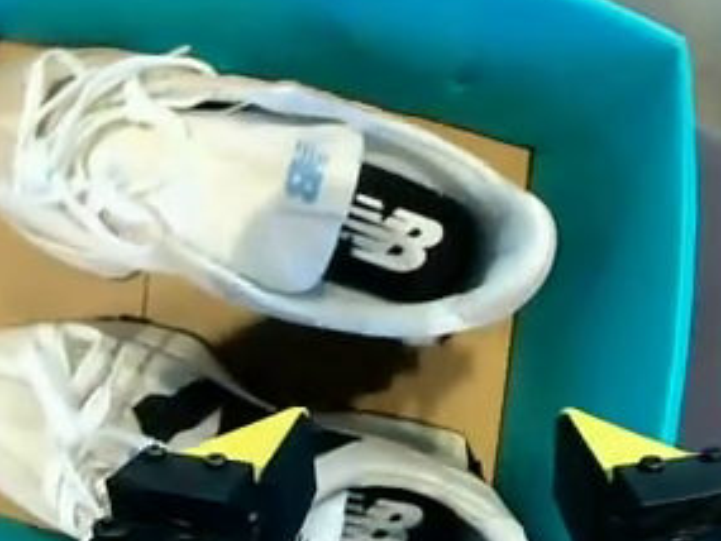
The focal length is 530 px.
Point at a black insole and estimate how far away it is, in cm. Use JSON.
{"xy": [411, 243], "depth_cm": 21.1}
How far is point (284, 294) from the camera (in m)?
0.176
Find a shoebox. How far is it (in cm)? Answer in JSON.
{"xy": [398, 21], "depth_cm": 21.1}
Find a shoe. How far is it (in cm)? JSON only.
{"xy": [309, 206], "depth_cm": 17.6}
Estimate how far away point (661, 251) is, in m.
0.202
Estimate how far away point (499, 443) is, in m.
0.296
